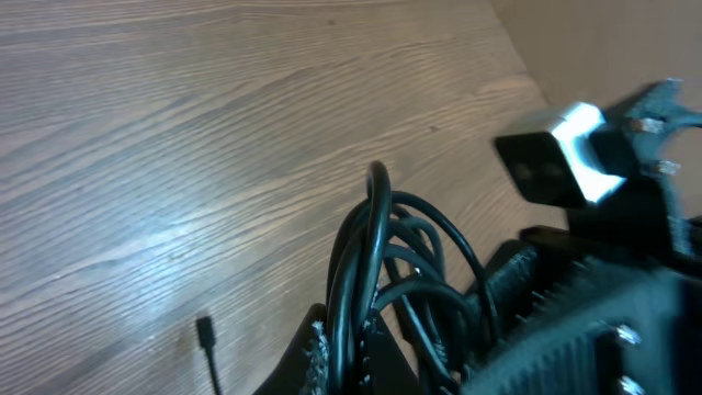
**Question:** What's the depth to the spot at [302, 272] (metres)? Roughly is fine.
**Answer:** about 0.39 metres

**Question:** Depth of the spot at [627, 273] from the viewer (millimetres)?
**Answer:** about 126 millimetres

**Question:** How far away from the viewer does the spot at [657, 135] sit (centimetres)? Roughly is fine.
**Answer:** about 13 centimetres

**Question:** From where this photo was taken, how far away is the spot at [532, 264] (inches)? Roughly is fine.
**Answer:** about 7 inches

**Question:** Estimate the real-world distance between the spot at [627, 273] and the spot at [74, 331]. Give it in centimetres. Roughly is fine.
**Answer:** about 36 centimetres

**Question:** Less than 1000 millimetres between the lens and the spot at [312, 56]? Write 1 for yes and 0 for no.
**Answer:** 1

